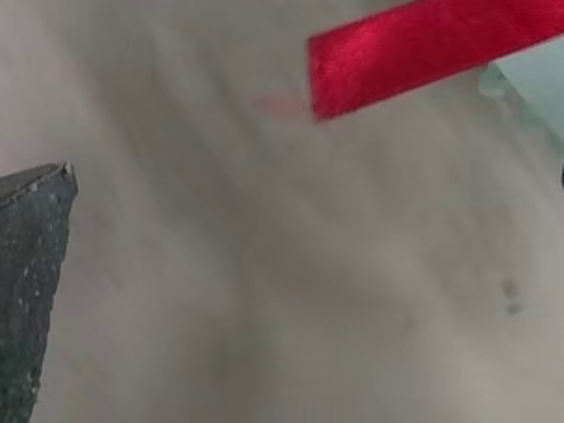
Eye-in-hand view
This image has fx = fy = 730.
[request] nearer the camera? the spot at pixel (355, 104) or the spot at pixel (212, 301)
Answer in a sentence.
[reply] When the spot at pixel (355, 104) and the spot at pixel (212, 301) are compared by distance to the camera, the closer is the spot at pixel (355, 104).
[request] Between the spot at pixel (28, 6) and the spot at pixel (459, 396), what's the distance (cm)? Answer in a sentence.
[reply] A string stretched from the spot at pixel (28, 6) to the spot at pixel (459, 396) would measure 10.7 centimetres.
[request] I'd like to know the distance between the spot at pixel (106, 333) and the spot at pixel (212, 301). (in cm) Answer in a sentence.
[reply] From the spot at pixel (106, 333) to the spot at pixel (212, 301) it is 1.9 centimetres.
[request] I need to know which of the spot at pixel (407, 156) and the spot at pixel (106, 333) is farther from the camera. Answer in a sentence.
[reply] Given the spot at pixel (407, 156) and the spot at pixel (106, 333), the farther one from the lens is the spot at pixel (407, 156).
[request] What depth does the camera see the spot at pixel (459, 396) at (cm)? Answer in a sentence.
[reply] The distance between the lens and the spot at pixel (459, 396) is 14.4 centimetres.
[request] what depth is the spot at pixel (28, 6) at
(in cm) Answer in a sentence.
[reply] The distance between the lens and the spot at pixel (28, 6) is 12.4 centimetres.
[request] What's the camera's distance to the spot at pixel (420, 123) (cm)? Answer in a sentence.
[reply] The photo places the spot at pixel (420, 123) at a depth of 15.4 centimetres.
